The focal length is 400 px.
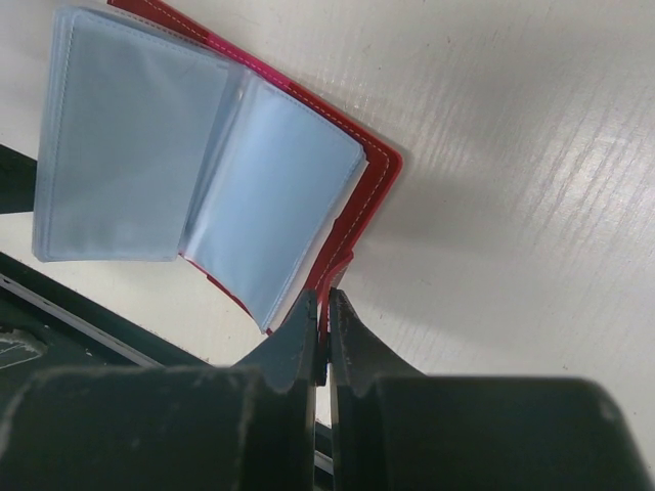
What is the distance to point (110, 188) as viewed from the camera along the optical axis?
159 mm

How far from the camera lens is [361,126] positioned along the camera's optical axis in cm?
15.9

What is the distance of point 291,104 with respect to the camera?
0.16 meters

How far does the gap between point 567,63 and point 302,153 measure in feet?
0.32

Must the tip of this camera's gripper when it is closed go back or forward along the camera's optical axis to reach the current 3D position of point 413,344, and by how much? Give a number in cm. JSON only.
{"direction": "forward", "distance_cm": 2.5}

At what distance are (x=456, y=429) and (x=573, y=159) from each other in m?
0.14

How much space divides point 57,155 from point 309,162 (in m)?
0.09

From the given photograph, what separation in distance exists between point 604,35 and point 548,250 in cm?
7.2

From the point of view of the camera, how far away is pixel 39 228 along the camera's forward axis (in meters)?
0.15

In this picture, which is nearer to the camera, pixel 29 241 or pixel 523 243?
pixel 523 243

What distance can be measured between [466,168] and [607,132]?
46 millimetres

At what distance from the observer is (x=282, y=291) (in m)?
0.18

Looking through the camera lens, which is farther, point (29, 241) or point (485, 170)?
point (29, 241)

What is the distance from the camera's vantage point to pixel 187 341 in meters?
0.23

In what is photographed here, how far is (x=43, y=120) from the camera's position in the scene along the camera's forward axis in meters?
0.13

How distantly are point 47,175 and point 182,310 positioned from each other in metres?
0.10

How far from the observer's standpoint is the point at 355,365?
3.12 inches

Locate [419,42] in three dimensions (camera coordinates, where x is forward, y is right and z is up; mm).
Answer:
(145, 33, 76)

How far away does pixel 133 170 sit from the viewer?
161mm

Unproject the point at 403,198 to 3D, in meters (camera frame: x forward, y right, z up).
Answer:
(0.161, 0.030, 0.021)

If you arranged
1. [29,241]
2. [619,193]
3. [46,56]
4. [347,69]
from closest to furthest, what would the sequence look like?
[619,193] → [347,69] → [46,56] → [29,241]

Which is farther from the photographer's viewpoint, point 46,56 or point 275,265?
point 46,56

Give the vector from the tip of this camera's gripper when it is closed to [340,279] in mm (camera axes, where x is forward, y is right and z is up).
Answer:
(29, 7, 5)

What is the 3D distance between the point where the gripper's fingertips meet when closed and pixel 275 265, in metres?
0.04

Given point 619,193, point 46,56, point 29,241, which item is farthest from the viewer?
point 29,241

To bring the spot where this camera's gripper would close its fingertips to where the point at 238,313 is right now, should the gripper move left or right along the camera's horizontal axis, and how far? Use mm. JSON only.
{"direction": "left", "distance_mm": 45}

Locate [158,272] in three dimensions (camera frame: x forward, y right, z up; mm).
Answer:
(219, -94, -12)
